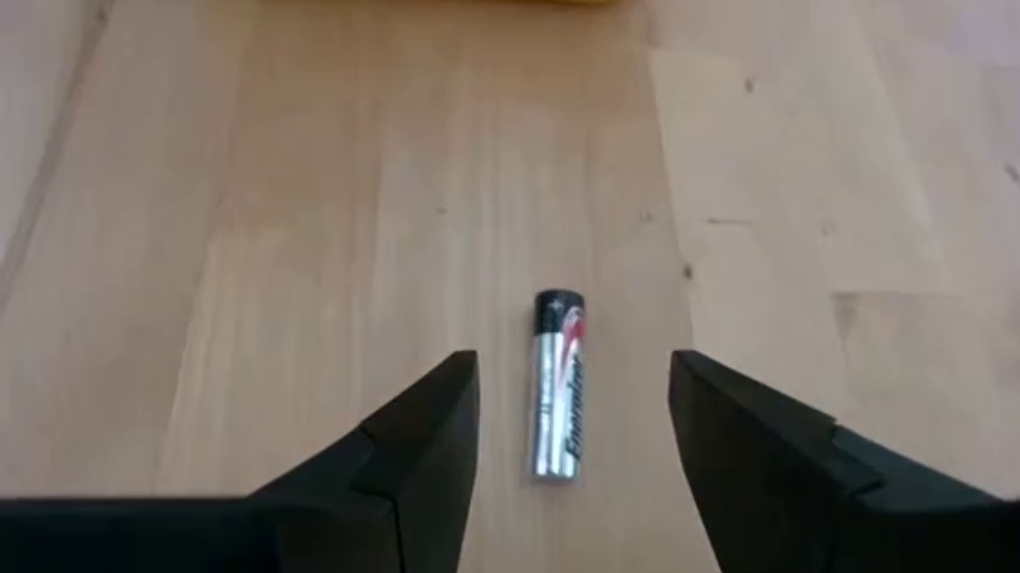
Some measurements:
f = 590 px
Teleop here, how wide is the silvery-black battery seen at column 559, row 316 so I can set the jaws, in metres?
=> 0.012 metres or so.
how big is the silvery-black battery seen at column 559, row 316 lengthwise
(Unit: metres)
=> It measures roughly 0.050 metres.
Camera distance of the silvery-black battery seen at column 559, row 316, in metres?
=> Roughly 0.164 metres from the viewpoint.
